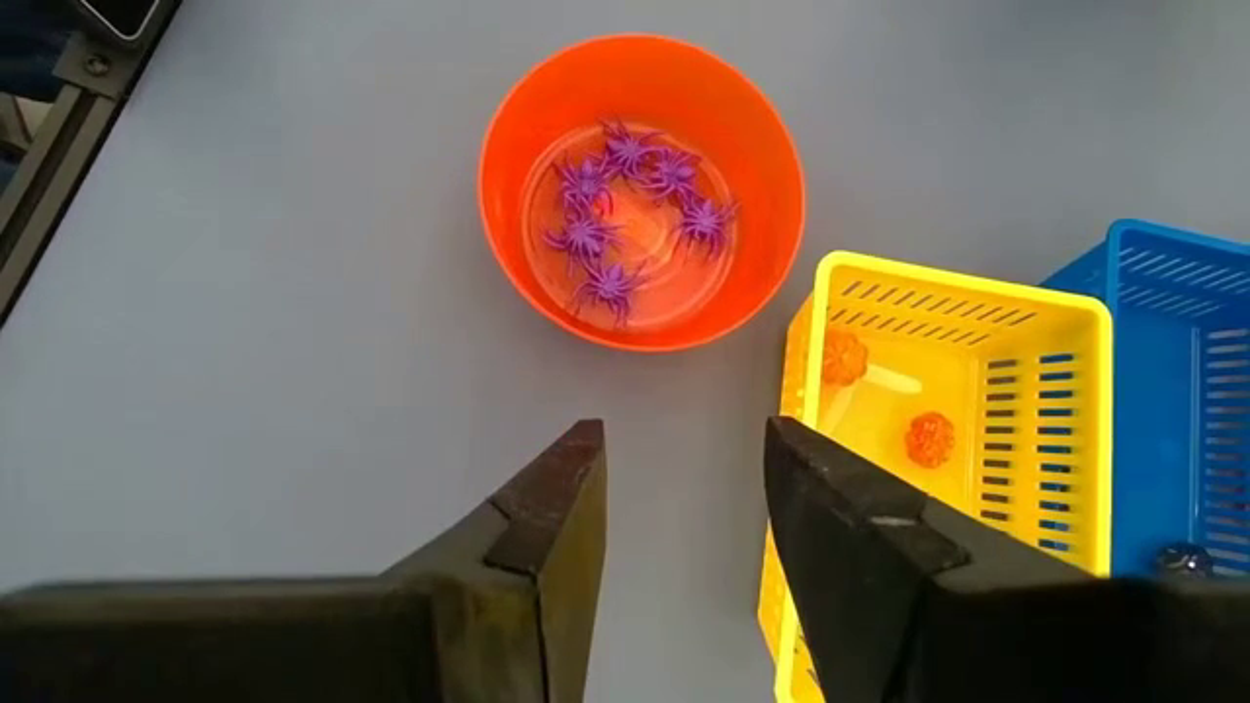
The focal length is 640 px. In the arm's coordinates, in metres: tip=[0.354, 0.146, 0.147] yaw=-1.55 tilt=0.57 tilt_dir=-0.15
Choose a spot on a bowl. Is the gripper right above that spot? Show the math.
Bowl: pixel (641, 186)
Spot straight below the gripper: (606, 472)
Offset right in the image ≈ 0.012 m
Offset up in the image ≈ 0.118 m
Image right, in the arm's axes = (cos(yaw), sin(yaw)) = (cos(-1.55), sin(-1.55)) = (0.021, -1.000)
Image up, in the arm's axes = (-sin(yaw), cos(yaw)) = (1.000, 0.021)
Move = offset right × image right + offset up × image up = 0.012 × (0.021, -1.000) + 0.118 × (1.000, 0.021) = (0.118, -0.010) m
Target = tip + move = (0.354, 0.146) + (0.118, -0.010) = (0.472, 0.136) m
Distance to move = √(0.118² + (-0.010)²) = 0.118 m
Lined up (within 0.02 m)? 0.118 ≥ 0.02, so no
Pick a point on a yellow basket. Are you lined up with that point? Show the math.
Yellow basket: pixel (938, 391)
Spot straight below the gripper: (606, 472)
Offset right in the image ≈ 0.144 m
Offset up in the image ≈ 0.035 m
Image right, in the arm's axes = (cos(yaw), sin(yaw)) = (cos(-1.55), sin(-1.55)) = (0.021, -1.000)
Image up, in the arm's axes = (-sin(yaw), cos(yaw)) = (1.000, 0.021)
Move = offset right × image right + offset up × image up = 0.144 × (0.021, -1.000) + 0.035 × (1.000, 0.021) = (0.038, -0.143) m
Target = tip + move = (0.354, 0.146) + (0.038, -0.143) = (0.392, 0.003) m
Distance to move = √(0.038² + (-0.143)²) = 0.148 m
Lined up (within 0.02 m)? 0.148 ≥ 0.02, so no
